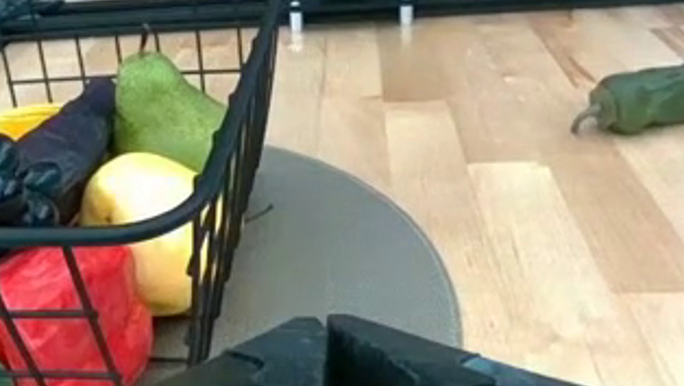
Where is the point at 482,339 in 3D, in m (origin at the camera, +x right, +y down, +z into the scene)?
(0.061, 0.065, 0.318)

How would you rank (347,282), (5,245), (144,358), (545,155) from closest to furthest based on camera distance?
1. (5,245)
2. (144,358)
3. (347,282)
4. (545,155)

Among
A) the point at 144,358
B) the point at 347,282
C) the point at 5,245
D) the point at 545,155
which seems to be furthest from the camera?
the point at 545,155

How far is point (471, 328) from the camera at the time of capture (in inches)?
12.78

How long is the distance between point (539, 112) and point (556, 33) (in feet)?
0.572

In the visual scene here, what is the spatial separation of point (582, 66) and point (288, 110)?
0.797ft

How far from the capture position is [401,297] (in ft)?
1.125

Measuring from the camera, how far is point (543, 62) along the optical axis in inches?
24.04

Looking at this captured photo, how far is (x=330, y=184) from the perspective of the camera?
438 mm

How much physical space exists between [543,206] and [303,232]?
5.41 inches

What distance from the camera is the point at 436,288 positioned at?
13.71 inches

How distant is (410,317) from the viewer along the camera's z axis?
33.0 cm

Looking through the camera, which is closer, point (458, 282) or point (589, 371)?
point (589, 371)

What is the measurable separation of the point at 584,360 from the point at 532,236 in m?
0.095

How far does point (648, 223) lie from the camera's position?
15.67 inches

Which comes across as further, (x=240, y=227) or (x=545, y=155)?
(x=545, y=155)

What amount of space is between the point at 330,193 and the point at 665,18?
0.436 meters

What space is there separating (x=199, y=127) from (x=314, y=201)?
90mm

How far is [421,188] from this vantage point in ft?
1.432

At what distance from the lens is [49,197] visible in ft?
0.881

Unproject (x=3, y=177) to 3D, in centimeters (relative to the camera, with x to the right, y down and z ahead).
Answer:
(-12.8, -0.6, 25.3)

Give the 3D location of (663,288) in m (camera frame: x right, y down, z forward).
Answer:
(0.150, 0.046, 0.349)

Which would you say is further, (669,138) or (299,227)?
(669,138)
